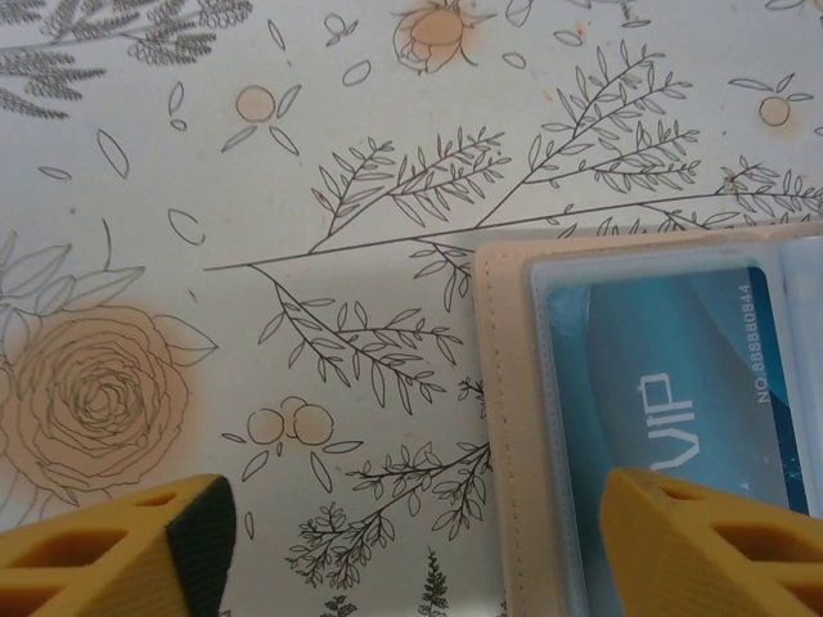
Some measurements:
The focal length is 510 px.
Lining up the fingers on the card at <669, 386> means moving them 6 cm right and 1 cm up.
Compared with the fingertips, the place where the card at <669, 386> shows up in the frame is higher.
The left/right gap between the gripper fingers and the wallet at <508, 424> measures 2 cm right.
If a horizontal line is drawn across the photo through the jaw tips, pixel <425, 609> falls below it.
